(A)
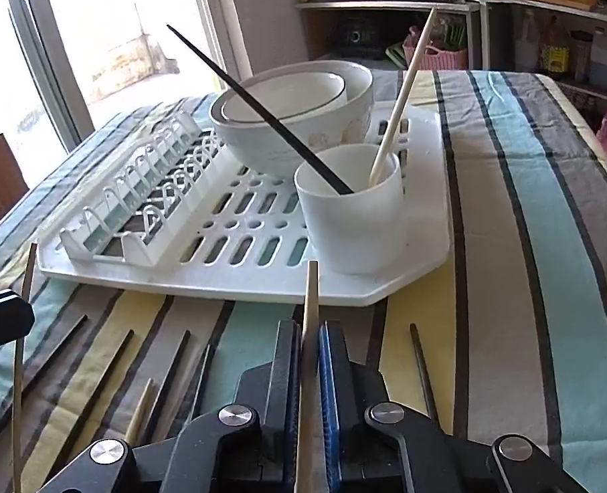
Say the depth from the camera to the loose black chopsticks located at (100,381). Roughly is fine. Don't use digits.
twenty-five centimetres

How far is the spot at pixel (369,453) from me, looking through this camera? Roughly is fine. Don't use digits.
seven centimetres

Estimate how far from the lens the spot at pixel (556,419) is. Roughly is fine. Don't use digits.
seventeen centimetres

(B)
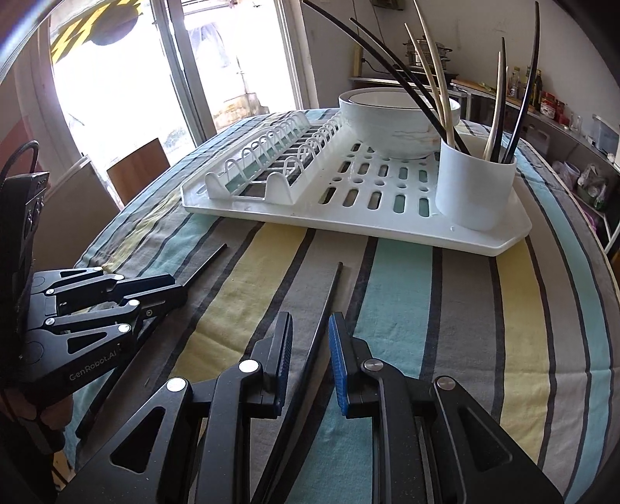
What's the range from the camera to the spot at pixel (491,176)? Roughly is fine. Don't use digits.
twelve centimetres

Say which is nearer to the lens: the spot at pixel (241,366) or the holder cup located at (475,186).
the spot at pixel (241,366)

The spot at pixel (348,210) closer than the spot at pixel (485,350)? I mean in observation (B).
no

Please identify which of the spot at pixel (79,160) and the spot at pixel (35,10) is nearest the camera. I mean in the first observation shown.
the spot at pixel (79,160)

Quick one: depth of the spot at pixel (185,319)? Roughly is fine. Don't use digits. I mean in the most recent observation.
sixteen centimetres

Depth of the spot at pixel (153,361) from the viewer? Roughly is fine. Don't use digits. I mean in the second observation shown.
fourteen centimetres

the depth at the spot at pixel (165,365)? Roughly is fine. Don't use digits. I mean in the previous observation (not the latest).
twenty-five centimetres

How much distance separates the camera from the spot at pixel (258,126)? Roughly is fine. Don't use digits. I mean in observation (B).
forty-seven centimetres

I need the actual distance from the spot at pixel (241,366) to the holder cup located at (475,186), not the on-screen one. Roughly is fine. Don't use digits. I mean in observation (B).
eighteen centimetres

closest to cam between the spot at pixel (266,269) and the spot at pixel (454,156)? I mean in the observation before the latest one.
the spot at pixel (266,269)

